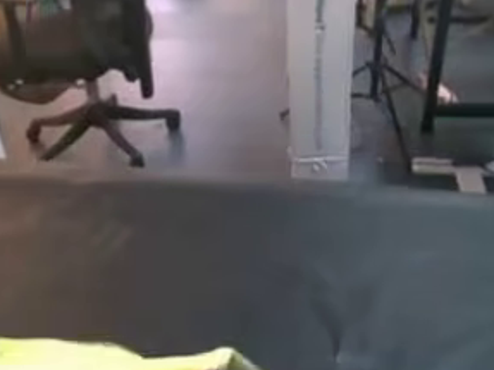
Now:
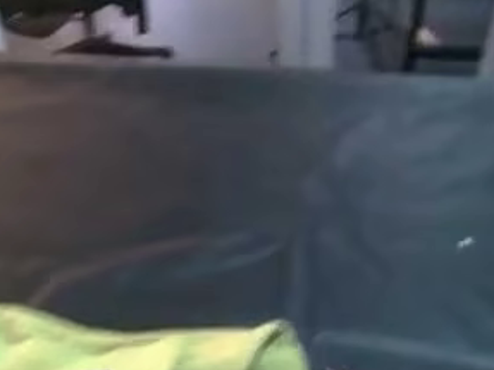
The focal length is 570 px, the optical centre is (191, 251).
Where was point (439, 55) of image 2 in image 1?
[459, 114]
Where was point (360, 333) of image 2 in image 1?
out of view
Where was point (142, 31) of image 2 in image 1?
[146, 95]
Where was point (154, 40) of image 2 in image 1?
[159, 103]
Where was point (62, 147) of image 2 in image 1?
[7, 304]
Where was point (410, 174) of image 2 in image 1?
[482, 362]
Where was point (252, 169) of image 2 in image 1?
[256, 349]
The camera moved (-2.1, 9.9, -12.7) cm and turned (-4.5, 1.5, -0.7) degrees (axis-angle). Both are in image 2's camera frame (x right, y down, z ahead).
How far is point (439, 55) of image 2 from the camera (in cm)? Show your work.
Match in image 1: (459, 114)
Lens distortion: small
With the camera's turn undone = (459, 114) rotated by (4.5, -1.5, 0.7) degrees = (449, 71)
Disparity in y = 71 - 55 = 16 px
Pixels from centre = 71 - 251 = -180 px
Depth = (focal length * move down - pixels from centre * move ahead) / disparity = (570 * 9.9 - (-180) * (-12.7)) / 16 = (5643 - 2286) / 16 = 3357 / 16 = 209.8 cm
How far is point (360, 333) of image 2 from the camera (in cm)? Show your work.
Match in image 1: out of view, so can't triangulate
Estimated depth ~ 34.0 cm
